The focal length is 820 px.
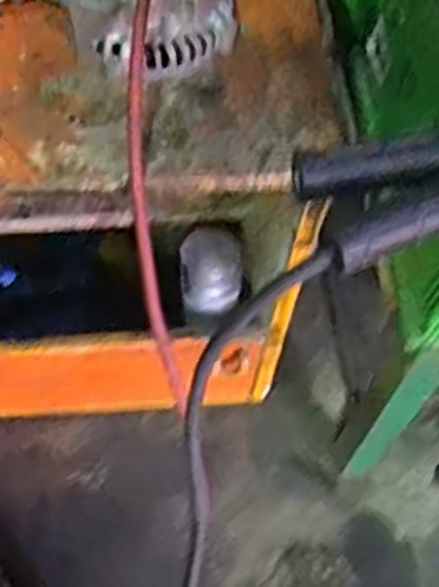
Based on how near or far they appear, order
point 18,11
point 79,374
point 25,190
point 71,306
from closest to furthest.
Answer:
point 25,190 → point 18,11 → point 79,374 → point 71,306

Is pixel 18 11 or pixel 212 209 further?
pixel 212 209

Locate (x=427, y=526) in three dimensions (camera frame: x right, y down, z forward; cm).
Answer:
(24.0, 27.0, 95.7)

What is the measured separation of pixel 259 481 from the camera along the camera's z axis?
0.989 metres

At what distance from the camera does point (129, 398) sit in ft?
3.215

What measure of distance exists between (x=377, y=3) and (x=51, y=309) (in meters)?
0.505

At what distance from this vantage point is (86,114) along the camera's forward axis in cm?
63.2

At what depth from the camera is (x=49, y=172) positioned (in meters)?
0.597

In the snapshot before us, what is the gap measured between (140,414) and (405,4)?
0.579 meters

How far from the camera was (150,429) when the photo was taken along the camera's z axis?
1006 mm

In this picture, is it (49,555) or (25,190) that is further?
(49,555)

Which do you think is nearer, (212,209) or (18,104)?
(18,104)

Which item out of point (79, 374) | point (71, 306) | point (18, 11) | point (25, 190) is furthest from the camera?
point (71, 306)

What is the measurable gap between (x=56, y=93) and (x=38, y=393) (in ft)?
1.317

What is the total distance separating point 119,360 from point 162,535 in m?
0.221

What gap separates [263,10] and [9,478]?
60.1 centimetres

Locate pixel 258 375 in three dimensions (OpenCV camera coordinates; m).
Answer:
(0.044, 0.094, 0.941)

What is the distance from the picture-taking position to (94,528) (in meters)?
0.948

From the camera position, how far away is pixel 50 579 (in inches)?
36.51

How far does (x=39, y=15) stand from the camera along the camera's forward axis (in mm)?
669

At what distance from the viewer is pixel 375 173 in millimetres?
443

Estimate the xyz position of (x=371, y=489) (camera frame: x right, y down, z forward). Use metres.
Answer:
(0.181, 0.233, 0.982)

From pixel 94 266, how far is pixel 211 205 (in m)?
0.156
